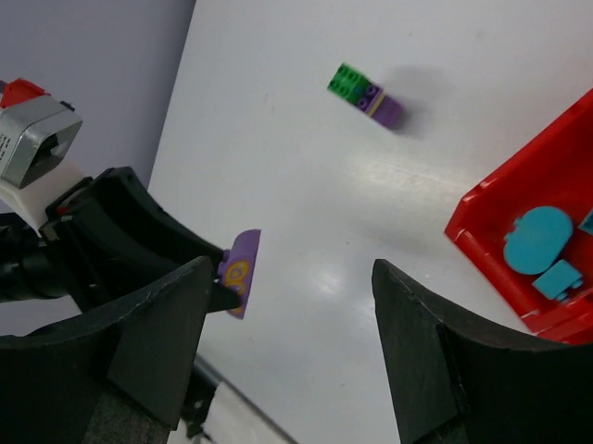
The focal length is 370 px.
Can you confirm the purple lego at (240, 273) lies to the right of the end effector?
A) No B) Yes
A
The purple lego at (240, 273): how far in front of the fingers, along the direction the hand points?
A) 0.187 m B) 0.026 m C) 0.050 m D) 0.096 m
C
